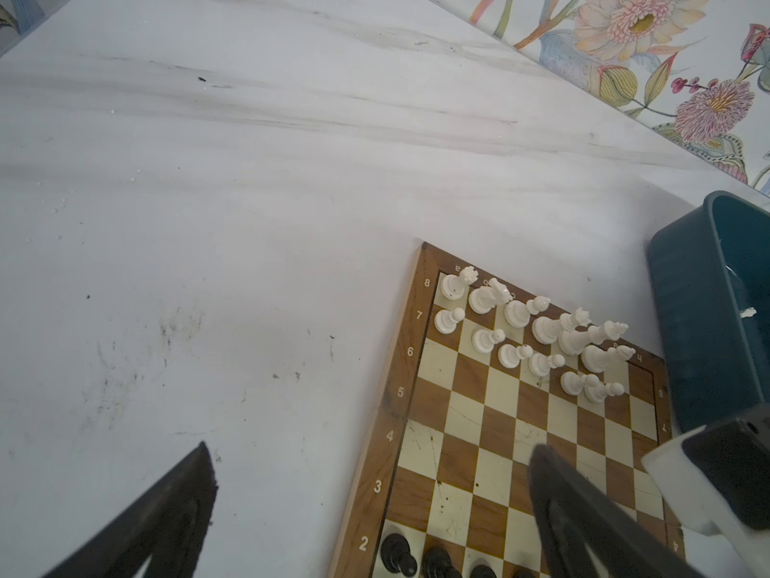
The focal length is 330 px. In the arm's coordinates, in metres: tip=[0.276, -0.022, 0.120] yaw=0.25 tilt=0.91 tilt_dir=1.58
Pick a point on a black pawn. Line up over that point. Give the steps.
Black pawn: pixel (398, 560)
Spot straight below the gripper: (314, 448)
Error right in the image ~ 0.042 m
Error up in the image ~ -0.048 m
Image right, in the arm's axes = (cos(yaw), sin(yaw)) = (cos(0.25), sin(0.25)) = (0.969, 0.247)
Image up, in the arm's axes = (-sin(yaw), cos(yaw)) = (-0.247, 0.969)
Move = error right * image right + error up * image up = 0.042 * (0.969, 0.247) + (-0.048) * (-0.247, 0.969) = (0.053, -0.036) m
New position = tip + move = (0.276, -0.022) + (0.053, -0.036) = (0.329, -0.058) m
Length of the move = sqrt(0.053**2 + (-0.036)**2) = 0.064 m
Lined up already (within 0.02 m)? 0.064 >= 0.02, so no
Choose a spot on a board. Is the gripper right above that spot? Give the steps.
Board: pixel (465, 414)
Spot straight below the gripper: (314, 448)
Error right in the image ~ 0.095 m
Error up in the image ~ 0.018 m
Image right, in the arm's axes = (cos(yaw), sin(yaw)) = (cos(0.25), sin(0.25)) = (0.969, 0.247)
Image up, in the arm's axes = (-sin(yaw), cos(yaw)) = (-0.247, 0.969)
Move = error right * image right + error up * image up = 0.095 * (0.969, 0.247) + 0.018 * (-0.247, 0.969) = (0.088, 0.041) m
New position = tip + move = (0.276, -0.022) + (0.088, 0.041) = (0.364, 0.019) m
Length of the move = sqrt(0.088**2 + 0.041**2) = 0.097 m
Lined up (within 0.02 m)? 0.097 >= 0.02, so no
